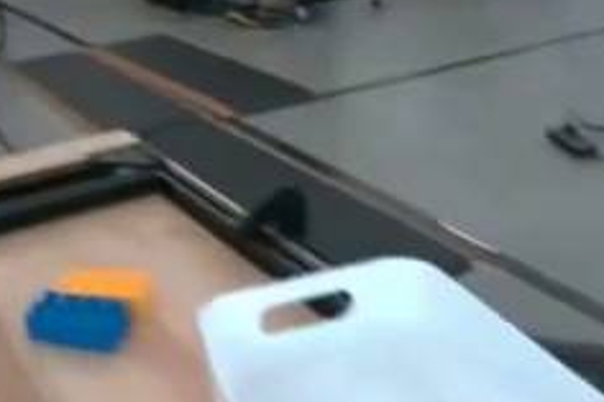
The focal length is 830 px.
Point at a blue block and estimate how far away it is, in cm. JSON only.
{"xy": [83, 323], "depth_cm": 55.4}
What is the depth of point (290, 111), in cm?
369.5
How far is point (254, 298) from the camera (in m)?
0.447
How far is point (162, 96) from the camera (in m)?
4.014
